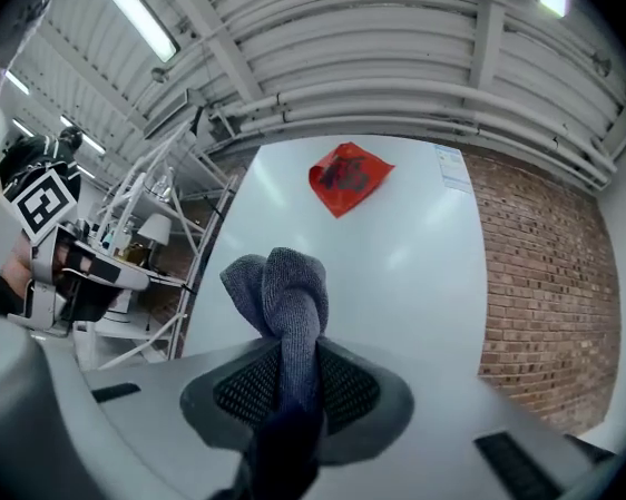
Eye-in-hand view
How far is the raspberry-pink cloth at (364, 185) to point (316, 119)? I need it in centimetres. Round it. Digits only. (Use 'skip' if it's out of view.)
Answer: skip
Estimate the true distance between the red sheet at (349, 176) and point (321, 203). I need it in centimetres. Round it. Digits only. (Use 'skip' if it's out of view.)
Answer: 7
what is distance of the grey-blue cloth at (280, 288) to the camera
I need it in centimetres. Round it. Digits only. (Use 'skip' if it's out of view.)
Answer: 10
